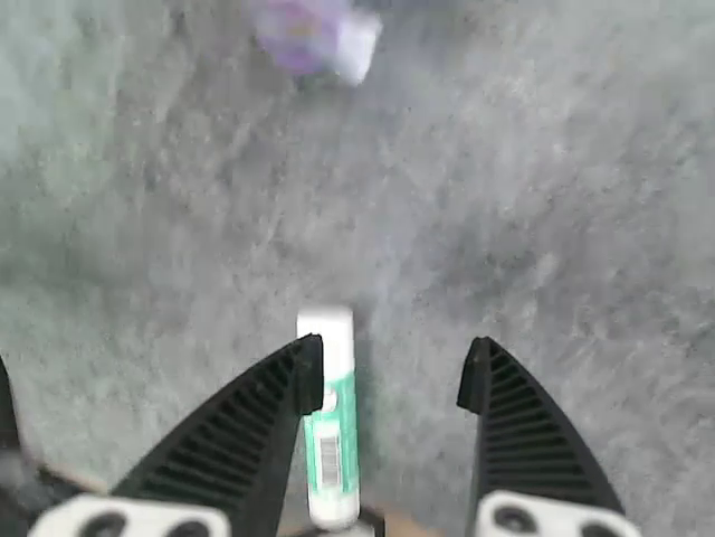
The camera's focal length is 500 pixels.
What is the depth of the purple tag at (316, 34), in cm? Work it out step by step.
Physical size: about 4.2 cm
Edges: (254, 22), (374, 47)
Size in pixels = sqrt((374 - 254)^2 + (47 - 22)^2) = 123 px
Depth = focal length * physical size / size in pixels = 500 * 4.2 / 123 = 17.1 cm
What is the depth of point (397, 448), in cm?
19.8
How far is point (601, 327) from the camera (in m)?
0.188
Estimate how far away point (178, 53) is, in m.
0.176
